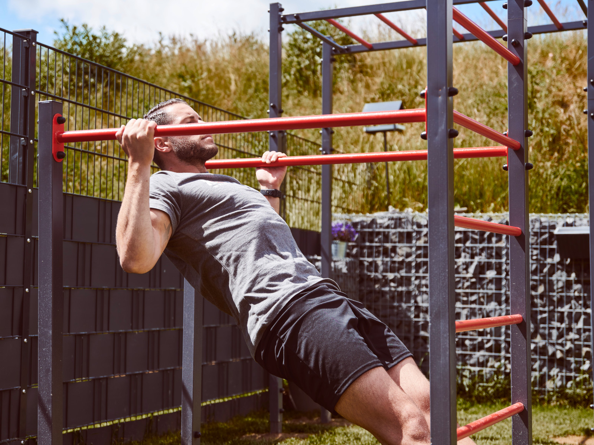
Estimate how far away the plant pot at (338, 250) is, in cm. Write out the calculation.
Edges: (339, 240), (339, 258)
Physical size ≈ 15.6 cm
Size in pixels = 258 - 240 = 18 px
Focal length ≈ 650 px
Depth = focal length × physical size / size in pixels = 650 × 15.6 / 18 = 563.3 cm
